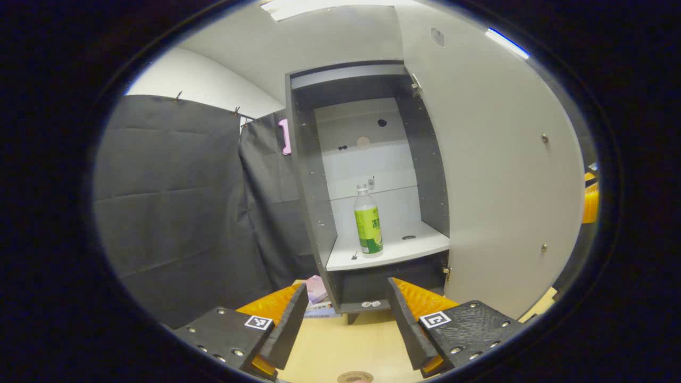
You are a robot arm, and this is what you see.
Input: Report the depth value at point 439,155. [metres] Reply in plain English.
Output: The range from the camera to point 439,155 is 0.408 m.
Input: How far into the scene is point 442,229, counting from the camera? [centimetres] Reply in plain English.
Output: Seen from the camera, point 442,229 lies at a depth of 46.3 cm.
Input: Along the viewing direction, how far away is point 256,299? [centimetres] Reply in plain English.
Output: Seen from the camera, point 256,299 lies at a depth of 84.7 cm.
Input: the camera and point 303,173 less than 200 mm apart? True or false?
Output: False
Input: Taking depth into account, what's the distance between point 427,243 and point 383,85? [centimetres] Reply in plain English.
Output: distance from point 427,243 to point 383,85 is roughly 63.0 cm
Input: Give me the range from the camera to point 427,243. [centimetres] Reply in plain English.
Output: Point 427,243 lies at roughly 44.2 cm from the camera.
